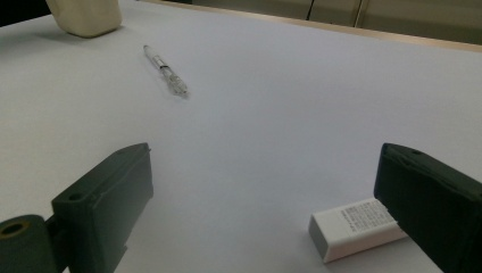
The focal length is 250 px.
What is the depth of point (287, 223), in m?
0.147
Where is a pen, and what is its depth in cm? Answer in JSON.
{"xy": [173, 79], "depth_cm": 27.7}
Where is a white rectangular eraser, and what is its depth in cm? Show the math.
Location: (351, 228)
Endpoints: (348, 205), (363, 249)
Size in the image = √((363 − 348)² + (249 − 205)²) = 46 px
Actual size ≈ 2.3 cm
Depth = focal length × actual size ÷ size in the image = 250 × 2.3 ÷ 46 = 12.5 cm
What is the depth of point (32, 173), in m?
0.179
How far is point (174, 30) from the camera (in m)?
0.404
